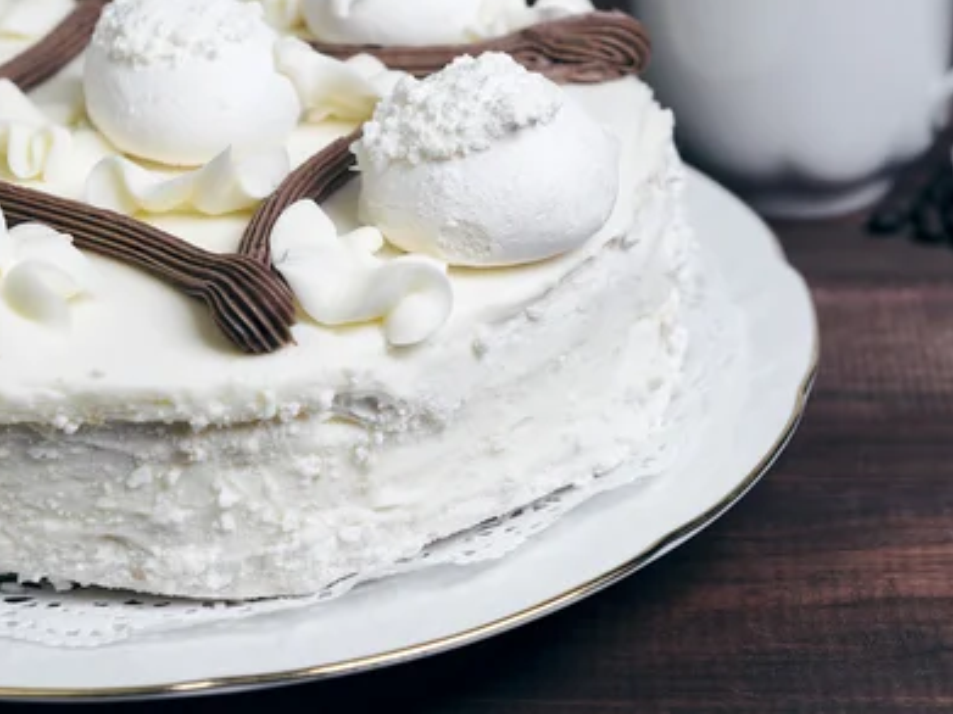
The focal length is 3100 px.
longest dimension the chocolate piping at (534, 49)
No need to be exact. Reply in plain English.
Probably 7 cm.
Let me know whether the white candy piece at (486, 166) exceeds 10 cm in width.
no
